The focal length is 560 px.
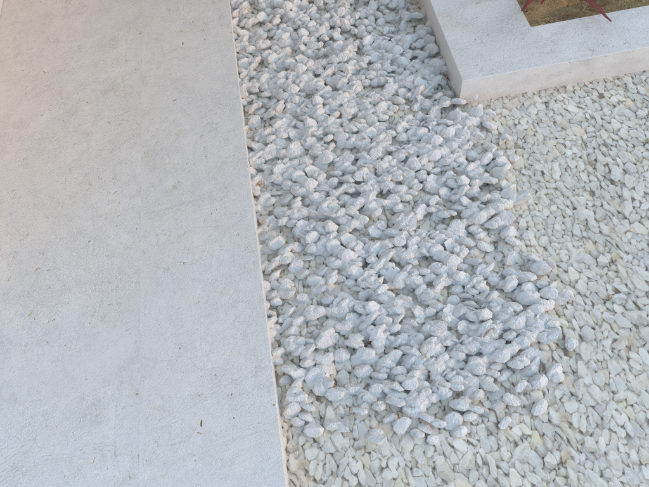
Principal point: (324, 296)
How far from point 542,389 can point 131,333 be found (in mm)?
1246

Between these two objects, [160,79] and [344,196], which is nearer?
[344,196]

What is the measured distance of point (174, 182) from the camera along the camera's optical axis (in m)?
2.03

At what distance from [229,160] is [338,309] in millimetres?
739

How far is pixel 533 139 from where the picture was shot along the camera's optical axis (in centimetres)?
204

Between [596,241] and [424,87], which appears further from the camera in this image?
[424,87]

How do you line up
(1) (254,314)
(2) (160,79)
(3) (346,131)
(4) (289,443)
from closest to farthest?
(4) (289,443), (1) (254,314), (3) (346,131), (2) (160,79)

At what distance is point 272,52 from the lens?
2.36 meters

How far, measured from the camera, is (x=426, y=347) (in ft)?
5.39

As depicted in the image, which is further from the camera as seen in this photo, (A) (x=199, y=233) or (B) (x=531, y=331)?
(A) (x=199, y=233)

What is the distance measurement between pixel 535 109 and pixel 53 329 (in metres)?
1.88

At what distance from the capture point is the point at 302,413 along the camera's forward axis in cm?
162

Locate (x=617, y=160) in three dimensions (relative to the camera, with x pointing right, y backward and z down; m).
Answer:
(1.03, -1.96, -0.48)

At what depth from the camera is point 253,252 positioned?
1.86m

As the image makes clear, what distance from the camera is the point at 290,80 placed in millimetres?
2262

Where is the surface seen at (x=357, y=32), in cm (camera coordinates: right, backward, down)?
(14, -239, -113)

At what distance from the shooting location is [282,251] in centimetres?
186

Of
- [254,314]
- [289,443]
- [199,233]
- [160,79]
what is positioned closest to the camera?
[289,443]

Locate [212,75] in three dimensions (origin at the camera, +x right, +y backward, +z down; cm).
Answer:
(-46, -229, -91)

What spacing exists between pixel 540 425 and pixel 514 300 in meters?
0.39

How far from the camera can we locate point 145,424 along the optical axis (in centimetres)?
161

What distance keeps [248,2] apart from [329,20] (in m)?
0.41

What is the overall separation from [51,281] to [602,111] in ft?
6.76
